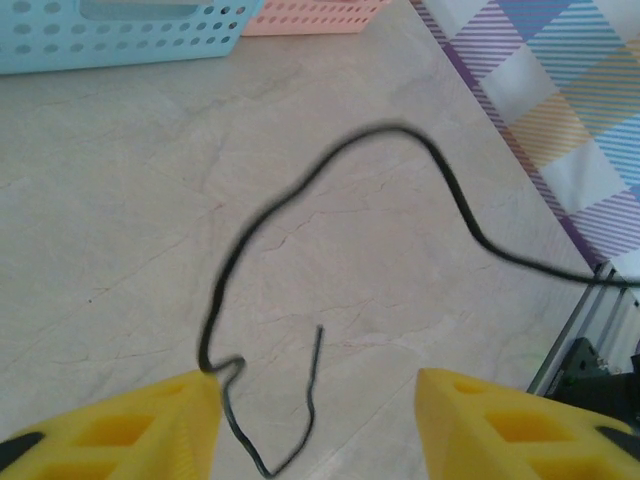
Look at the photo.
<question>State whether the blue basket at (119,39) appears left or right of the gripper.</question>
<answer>Left.</answer>
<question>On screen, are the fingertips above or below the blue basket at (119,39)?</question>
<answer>Below.</answer>
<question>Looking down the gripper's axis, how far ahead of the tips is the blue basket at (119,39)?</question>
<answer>About 22.3 cm.</answer>
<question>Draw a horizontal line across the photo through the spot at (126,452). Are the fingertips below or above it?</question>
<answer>Above.</answer>
